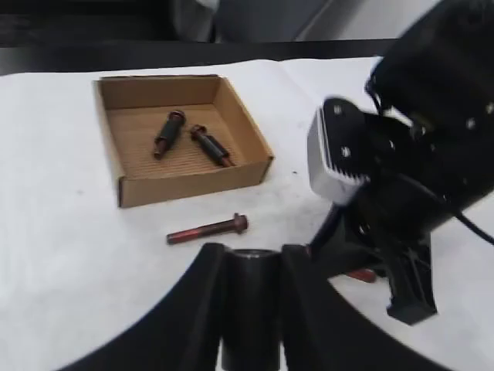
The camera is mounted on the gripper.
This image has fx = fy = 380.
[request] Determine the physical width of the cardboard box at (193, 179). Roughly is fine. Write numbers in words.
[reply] Six inches.
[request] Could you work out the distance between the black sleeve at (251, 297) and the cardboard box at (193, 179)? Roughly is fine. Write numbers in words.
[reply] Ten inches.
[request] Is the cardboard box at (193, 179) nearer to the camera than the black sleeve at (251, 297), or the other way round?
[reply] The black sleeve.
